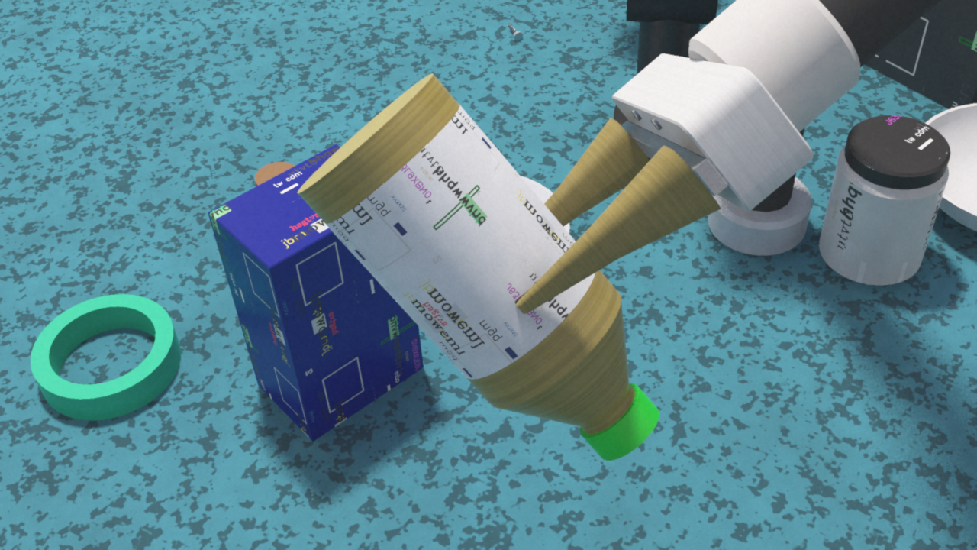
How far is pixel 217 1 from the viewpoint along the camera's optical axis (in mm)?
1187

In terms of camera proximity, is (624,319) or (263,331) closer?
(263,331)

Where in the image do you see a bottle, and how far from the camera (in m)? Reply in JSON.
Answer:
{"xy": [476, 266], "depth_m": 0.390}

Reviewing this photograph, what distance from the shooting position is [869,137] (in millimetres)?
797

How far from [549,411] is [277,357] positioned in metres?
0.346

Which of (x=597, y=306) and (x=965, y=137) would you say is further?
(x=965, y=137)

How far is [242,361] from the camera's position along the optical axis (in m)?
0.817

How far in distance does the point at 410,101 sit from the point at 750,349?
48.8 centimetres

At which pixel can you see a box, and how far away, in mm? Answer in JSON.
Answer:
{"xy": [310, 305], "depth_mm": 686}

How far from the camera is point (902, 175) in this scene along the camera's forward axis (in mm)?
768

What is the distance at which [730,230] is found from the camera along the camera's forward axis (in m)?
0.865

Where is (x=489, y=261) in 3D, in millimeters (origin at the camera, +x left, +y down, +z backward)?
(0, -5, -390)

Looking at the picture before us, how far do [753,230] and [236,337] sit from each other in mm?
403

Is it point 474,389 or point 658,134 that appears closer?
point 658,134

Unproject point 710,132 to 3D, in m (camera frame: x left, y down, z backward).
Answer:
(-0.071, -0.046, -0.356)

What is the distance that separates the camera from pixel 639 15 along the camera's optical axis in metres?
0.864

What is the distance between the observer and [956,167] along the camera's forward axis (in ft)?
3.046

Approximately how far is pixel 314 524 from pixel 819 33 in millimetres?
467

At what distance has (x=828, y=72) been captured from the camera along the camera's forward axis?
393 millimetres
